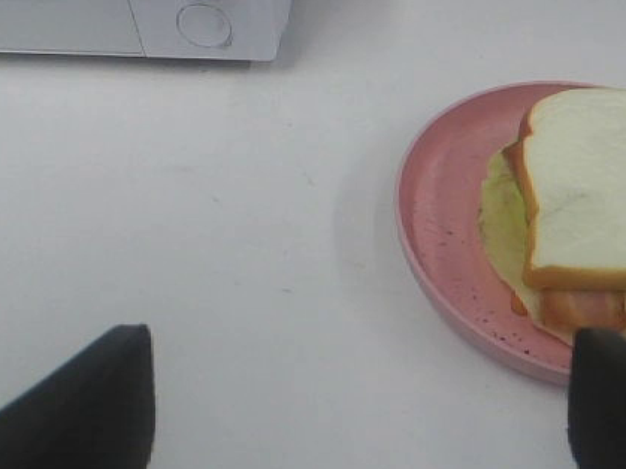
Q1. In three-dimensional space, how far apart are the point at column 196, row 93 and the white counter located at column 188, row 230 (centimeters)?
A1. approx. 12.1 centimetres

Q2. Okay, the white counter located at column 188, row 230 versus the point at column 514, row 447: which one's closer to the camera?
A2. the point at column 514, row 447

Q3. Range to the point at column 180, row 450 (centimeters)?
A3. approx. 37.9 centimetres

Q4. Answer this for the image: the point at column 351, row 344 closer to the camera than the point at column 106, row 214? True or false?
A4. true

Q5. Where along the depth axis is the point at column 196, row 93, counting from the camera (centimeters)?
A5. approx. 52.9 centimetres

